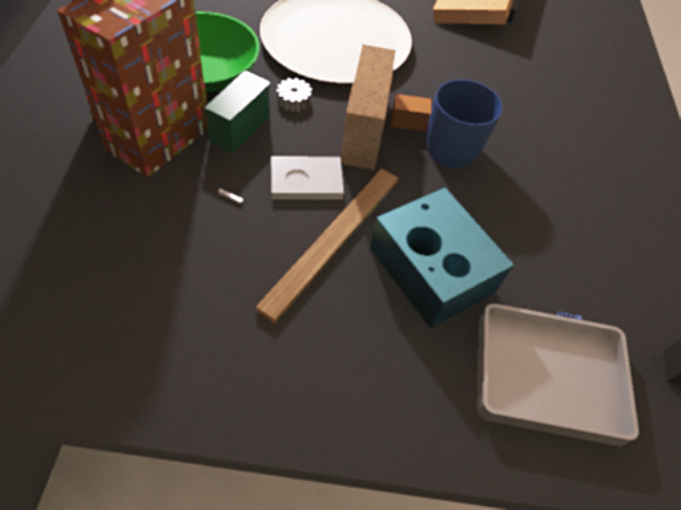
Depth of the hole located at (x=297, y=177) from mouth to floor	0.4 cm
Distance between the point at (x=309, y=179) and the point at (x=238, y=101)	14.1 cm
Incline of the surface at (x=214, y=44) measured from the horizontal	39°
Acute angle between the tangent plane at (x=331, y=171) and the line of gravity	90°
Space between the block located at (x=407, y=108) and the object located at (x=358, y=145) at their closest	1.1 cm
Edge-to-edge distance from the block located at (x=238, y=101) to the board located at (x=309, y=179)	5.3 cm
